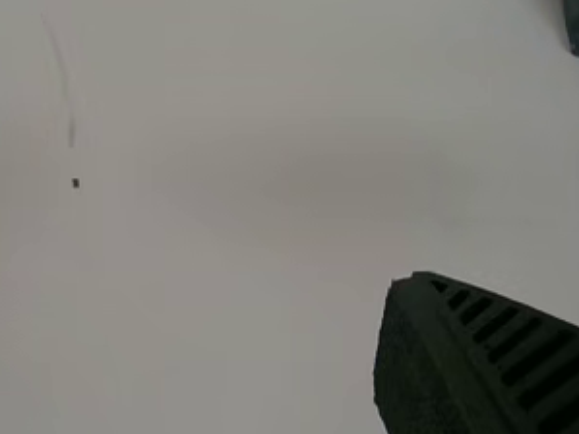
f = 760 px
Estimate depth: the surface at column 138, row 4. I need it in centimeters. Leave out the unit.
51.1
the depth at the surface at column 426, row 117, in centimeters? Leave out the unit.
52.8
Given 30 centimetres, is the surface at column 554, row 117 nearer the camera than that? (Y/N)
N
Of the surface at column 53, row 146 and the surface at column 498, row 411, which one is farther from the camera?
surface at column 53, row 146
Depth of the surface at column 343, row 351 from the viewer, in centimeters? Leave out the unit.
44.4
Tell me if the surface at column 450, row 76 is beyond 100 centimetres from the camera. (Y/N)
N
